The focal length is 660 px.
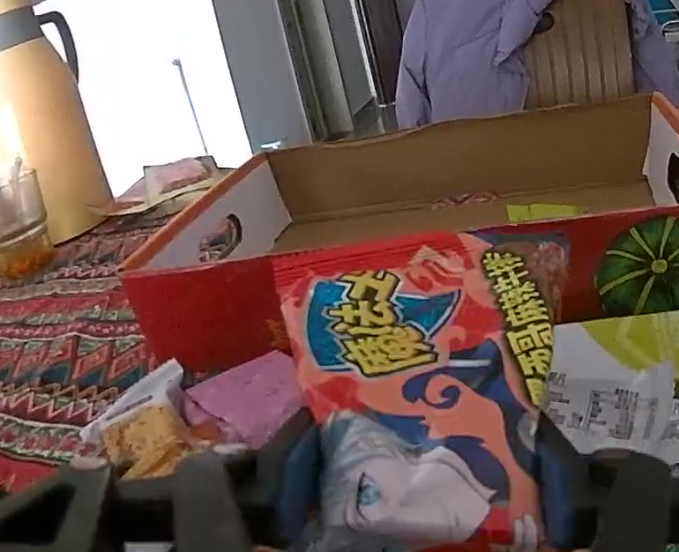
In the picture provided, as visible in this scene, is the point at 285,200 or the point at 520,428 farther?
the point at 285,200

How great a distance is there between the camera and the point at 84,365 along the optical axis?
1.424ft

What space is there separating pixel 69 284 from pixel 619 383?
53.0 cm

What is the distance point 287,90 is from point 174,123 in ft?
2.437

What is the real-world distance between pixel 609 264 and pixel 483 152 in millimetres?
241

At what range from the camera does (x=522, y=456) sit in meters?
0.110

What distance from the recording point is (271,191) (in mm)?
555

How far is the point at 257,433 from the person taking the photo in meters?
0.279

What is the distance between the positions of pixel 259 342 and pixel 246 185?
0.195 m

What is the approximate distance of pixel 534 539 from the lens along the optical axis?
9.9 cm

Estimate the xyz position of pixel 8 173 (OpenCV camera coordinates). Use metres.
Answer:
(-0.410, -0.123, 0.727)

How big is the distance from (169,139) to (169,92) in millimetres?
233

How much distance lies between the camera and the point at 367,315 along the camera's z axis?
0.457 ft

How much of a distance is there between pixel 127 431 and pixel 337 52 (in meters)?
4.172

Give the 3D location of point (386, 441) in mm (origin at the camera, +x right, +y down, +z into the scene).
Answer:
(8, 30, 116)

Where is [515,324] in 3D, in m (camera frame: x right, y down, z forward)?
(0.036, 0.010, 0.132)

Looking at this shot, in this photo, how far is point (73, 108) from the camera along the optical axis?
750mm

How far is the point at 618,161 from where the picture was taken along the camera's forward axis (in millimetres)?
470

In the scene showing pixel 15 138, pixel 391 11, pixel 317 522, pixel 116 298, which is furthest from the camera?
pixel 391 11

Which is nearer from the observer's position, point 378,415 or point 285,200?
point 378,415

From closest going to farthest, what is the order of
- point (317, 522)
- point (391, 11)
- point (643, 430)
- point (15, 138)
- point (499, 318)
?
point (317, 522) → point (499, 318) → point (643, 430) → point (15, 138) → point (391, 11)

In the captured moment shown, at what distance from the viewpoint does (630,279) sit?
11.03 inches

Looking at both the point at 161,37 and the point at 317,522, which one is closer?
the point at 317,522
